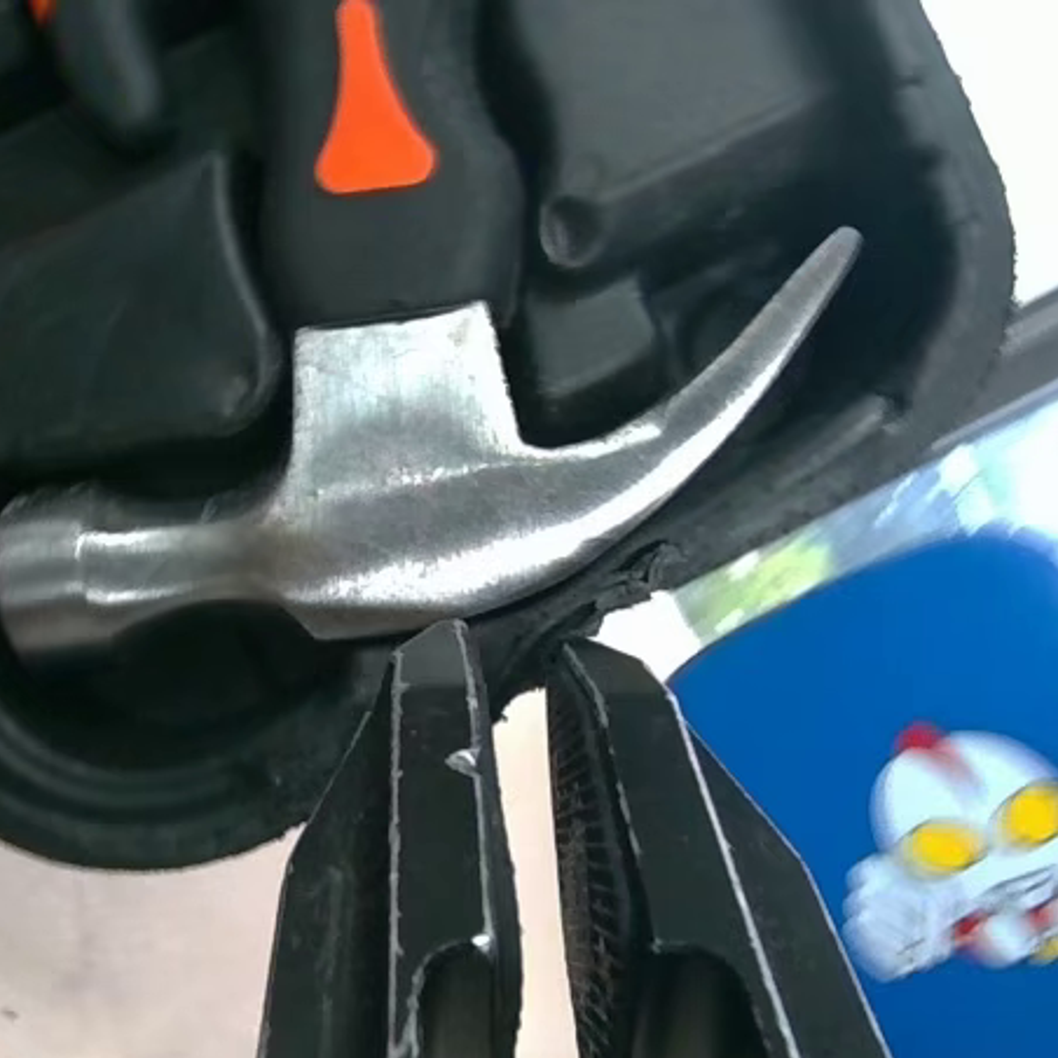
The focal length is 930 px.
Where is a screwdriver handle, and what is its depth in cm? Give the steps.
Pixel: (392, 176)
Edge pixels: (267, 164), (508, 151)
Size in pixels = √((508 − 267)² + (164 − 151)²) = 241 px
Physical size ≈ 2.8 cm
Distance = focal length × physical size ÷ size in pixels = 930 × 2.8 ÷ 241 = 10.8 cm
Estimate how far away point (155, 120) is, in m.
0.111
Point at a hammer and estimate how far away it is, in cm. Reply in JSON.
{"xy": [413, 513], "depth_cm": 10.4}
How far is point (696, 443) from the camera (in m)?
0.102
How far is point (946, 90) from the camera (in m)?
0.108
